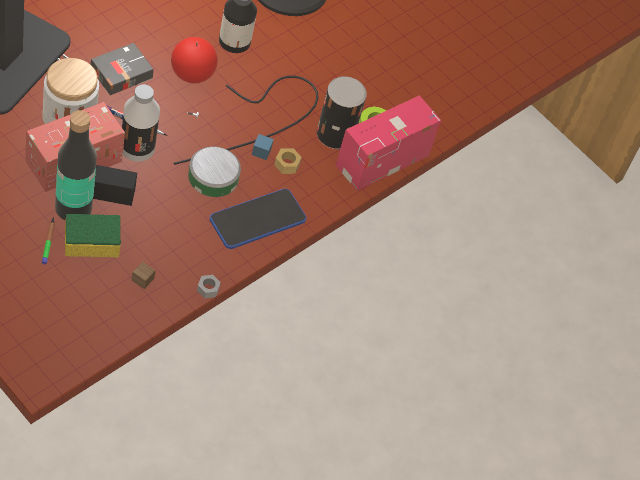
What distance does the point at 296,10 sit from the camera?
2.972 m

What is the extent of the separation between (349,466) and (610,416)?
1.885ft

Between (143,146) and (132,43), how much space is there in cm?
23.7

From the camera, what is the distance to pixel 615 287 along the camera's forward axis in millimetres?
3597

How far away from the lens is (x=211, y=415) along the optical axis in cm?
325.1

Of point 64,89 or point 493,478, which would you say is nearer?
point 64,89

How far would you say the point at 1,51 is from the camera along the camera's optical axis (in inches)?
108.37

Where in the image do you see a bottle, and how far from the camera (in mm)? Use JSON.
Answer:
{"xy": [140, 124], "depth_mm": 2659}

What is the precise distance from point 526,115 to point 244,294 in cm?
86.3

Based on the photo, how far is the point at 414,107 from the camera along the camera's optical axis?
2775 mm

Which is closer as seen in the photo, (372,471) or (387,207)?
(372,471)

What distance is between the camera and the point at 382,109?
286.8cm

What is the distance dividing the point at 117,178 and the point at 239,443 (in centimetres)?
77.7

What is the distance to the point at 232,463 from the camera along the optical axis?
10.492ft

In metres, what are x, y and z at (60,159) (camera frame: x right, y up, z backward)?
(-0.401, 0.124, -2.539)

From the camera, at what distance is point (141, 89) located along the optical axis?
8.658 feet

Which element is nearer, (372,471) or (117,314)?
(117,314)

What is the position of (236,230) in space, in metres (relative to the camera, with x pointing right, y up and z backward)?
(-0.136, 0.016, -2.683)

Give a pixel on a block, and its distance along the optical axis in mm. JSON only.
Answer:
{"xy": [262, 147], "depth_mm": 2766}
